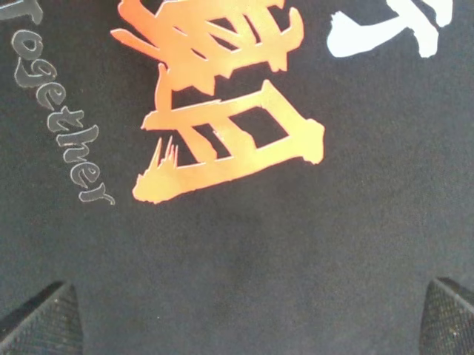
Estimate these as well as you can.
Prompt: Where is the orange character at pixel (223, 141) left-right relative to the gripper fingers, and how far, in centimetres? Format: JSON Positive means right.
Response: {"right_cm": -0.6}

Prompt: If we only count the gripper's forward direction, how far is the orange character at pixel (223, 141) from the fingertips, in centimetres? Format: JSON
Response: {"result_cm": 6.5}

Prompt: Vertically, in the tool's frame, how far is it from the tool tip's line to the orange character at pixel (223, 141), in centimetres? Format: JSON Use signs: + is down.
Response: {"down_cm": -2.1}

